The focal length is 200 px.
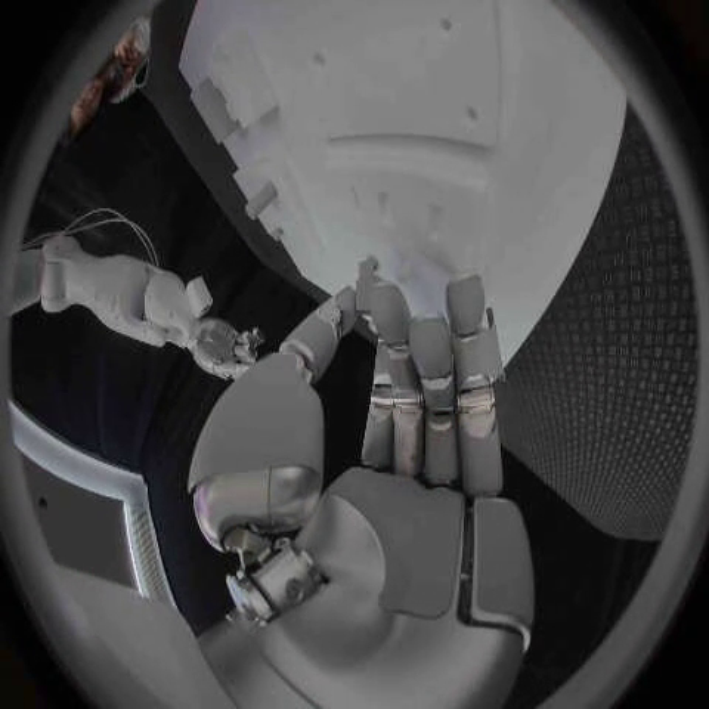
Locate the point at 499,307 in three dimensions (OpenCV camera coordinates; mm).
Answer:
(102, -27, 122)

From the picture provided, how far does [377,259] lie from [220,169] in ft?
1.15

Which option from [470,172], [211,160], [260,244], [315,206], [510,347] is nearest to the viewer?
[470,172]

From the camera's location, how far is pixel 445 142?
0.07 m

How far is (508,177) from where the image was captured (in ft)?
0.21

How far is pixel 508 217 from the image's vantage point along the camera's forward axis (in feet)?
0.25

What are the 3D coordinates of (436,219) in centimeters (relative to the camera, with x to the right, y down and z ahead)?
(4.6, -6.4, 10.3)

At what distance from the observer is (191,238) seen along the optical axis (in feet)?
2.30

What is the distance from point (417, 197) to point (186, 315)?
37.8cm

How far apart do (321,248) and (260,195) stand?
0.310ft

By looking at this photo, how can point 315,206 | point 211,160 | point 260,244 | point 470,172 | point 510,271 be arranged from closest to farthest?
point 470,172, point 510,271, point 315,206, point 211,160, point 260,244

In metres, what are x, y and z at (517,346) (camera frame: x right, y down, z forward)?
(0.128, -0.006, 0.132)

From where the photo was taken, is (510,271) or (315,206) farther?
(315,206)

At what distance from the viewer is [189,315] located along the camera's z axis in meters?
0.28

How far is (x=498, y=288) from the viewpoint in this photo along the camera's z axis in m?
0.11

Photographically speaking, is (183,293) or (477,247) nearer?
(477,247)

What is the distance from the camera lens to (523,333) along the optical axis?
11.9 centimetres

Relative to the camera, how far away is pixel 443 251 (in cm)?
11.7

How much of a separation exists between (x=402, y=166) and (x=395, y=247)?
60 mm

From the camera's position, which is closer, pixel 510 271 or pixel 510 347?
pixel 510 271

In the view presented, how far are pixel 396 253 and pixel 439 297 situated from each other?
0.05 m

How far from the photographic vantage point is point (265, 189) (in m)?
0.17

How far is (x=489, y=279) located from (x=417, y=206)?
0.06 meters
